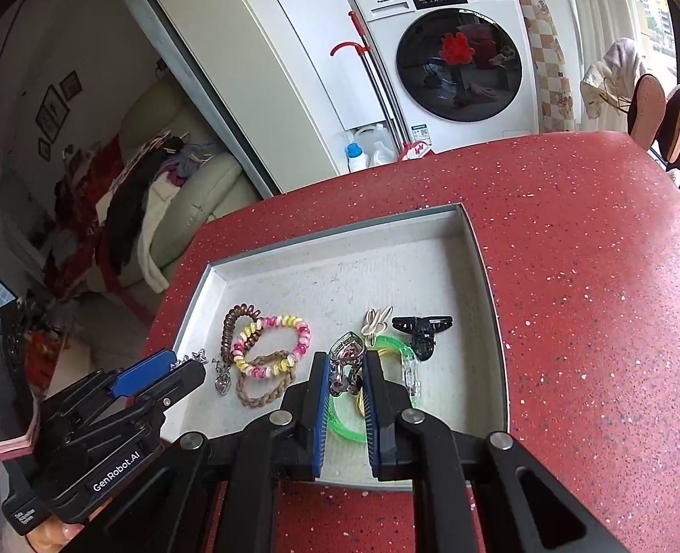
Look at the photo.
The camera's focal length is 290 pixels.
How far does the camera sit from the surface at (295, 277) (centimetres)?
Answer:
30.1
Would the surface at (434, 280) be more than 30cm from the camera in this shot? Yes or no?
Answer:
no
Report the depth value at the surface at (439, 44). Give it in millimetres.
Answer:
772
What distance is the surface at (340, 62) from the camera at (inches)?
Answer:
36.9
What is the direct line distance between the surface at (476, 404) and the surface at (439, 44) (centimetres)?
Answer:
114.9
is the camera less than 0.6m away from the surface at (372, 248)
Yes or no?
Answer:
yes
